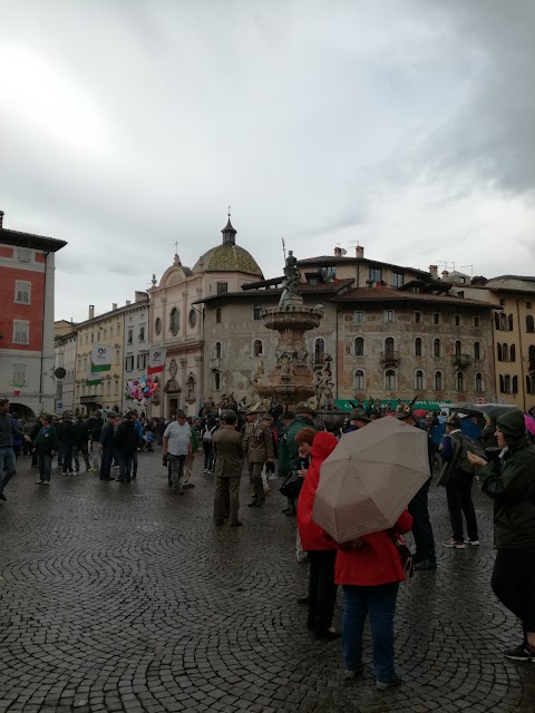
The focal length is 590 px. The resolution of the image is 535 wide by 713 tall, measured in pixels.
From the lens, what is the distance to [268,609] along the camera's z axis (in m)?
5.51

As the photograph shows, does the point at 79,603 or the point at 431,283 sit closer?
the point at 79,603

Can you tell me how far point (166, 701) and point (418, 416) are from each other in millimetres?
16788

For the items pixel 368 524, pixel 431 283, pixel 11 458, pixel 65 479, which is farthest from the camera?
pixel 431 283

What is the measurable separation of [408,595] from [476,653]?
146cm

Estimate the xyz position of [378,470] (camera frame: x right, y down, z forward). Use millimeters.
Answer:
(699, 720, 3689)

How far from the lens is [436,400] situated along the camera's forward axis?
48.7 metres

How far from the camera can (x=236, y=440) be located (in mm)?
9469

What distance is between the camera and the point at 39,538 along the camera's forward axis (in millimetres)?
8500

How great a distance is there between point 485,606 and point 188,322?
54001 millimetres

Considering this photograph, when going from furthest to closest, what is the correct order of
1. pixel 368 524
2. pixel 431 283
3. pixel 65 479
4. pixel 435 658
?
1. pixel 431 283
2. pixel 65 479
3. pixel 435 658
4. pixel 368 524

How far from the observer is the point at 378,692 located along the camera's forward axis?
3.86 metres

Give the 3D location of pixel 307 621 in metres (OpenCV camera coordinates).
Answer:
(0.35, 2.34, 5.17)

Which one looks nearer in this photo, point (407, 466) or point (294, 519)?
point (407, 466)

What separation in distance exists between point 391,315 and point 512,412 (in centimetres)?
4580

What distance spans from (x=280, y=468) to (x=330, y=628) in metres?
3.93

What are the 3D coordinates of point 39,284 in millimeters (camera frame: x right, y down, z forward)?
(-18104, -5710, 46469)

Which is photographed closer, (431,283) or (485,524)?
(485,524)

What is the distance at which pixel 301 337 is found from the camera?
25500 mm

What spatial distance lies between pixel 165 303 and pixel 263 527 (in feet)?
180

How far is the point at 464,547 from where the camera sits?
798cm

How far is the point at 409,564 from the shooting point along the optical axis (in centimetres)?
411

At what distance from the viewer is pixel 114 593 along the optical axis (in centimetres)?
600
